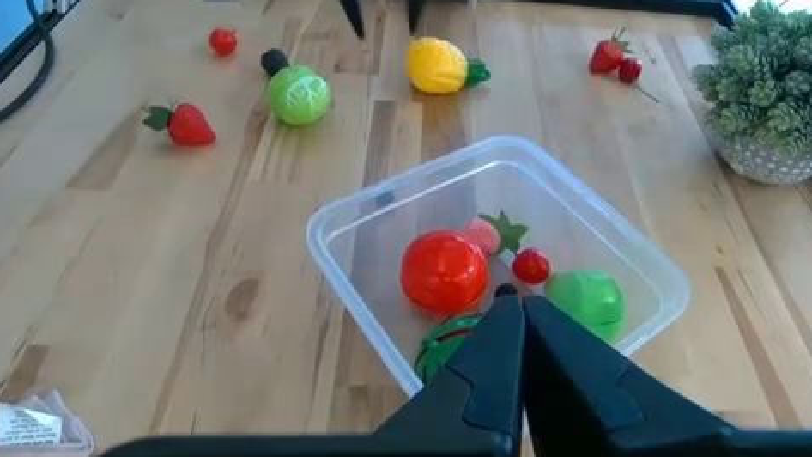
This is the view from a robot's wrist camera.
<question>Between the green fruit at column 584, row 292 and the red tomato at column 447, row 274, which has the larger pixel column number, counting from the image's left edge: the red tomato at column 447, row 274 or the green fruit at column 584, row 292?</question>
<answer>The green fruit</answer>
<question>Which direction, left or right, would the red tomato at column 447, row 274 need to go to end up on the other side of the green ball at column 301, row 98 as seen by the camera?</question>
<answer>Left</answer>
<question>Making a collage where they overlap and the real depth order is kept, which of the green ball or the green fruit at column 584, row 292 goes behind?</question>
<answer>The green ball</answer>
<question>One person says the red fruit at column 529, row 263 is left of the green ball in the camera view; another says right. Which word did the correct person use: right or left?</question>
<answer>Right</answer>
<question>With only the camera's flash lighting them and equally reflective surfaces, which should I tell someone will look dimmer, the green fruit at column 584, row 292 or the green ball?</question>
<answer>The green ball</answer>
